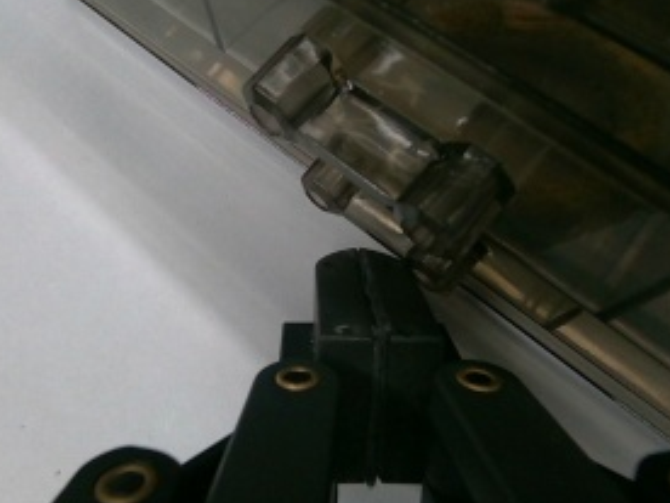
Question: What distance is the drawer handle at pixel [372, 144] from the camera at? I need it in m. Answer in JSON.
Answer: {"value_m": 0.07}

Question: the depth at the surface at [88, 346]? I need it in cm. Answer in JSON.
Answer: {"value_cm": 11}

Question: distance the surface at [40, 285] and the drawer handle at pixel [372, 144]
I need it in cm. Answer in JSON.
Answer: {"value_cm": 9}

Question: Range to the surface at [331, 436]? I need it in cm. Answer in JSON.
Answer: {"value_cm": 6}

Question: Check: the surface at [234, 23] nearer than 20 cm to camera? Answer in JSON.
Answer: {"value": true}

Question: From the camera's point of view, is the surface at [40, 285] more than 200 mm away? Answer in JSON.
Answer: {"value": false}

